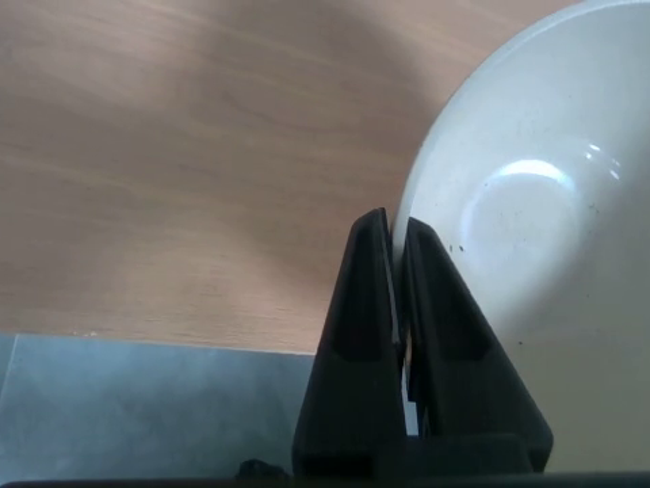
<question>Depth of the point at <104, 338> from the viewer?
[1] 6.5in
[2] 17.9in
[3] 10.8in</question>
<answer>1</answer>
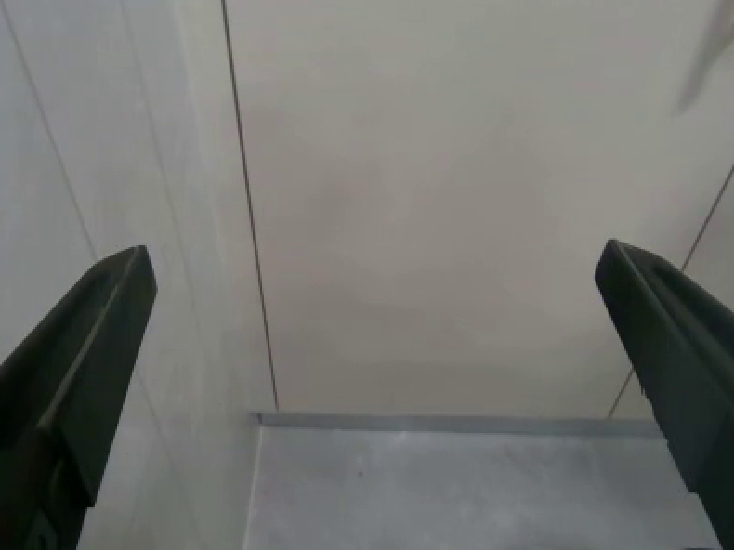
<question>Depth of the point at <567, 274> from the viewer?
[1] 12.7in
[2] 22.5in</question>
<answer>2</answer>
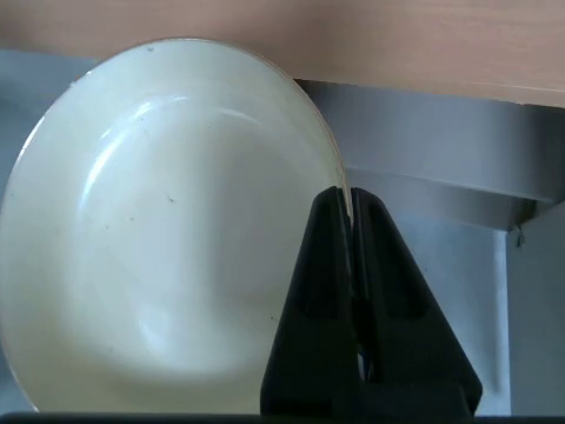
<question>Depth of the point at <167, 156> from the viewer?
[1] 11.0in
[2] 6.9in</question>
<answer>2</answer>
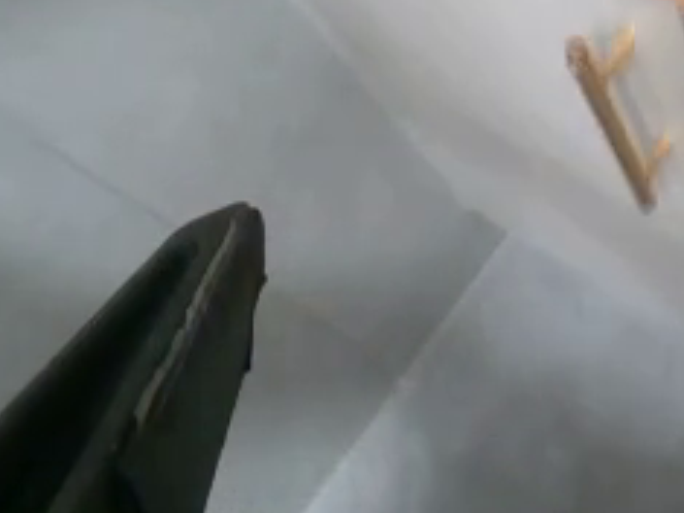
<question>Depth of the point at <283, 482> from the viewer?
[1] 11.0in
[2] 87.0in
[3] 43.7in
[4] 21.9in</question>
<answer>3</answer>
